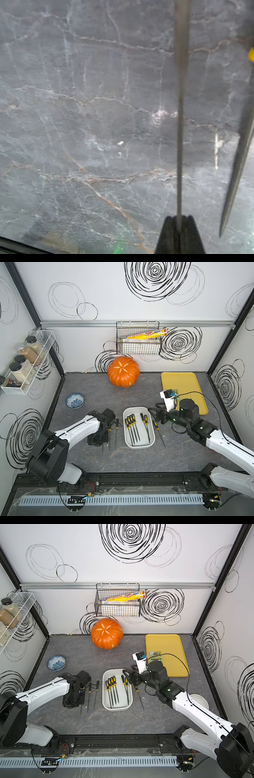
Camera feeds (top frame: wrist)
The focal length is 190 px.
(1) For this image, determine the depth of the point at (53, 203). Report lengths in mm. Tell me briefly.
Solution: Maybe 188 millimeters.
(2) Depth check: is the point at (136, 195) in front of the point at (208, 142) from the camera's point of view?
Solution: No.
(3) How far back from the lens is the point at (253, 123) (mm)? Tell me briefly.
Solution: I'd say 85 millimeters.
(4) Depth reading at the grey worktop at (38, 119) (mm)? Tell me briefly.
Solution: It's 147 millimeters away.
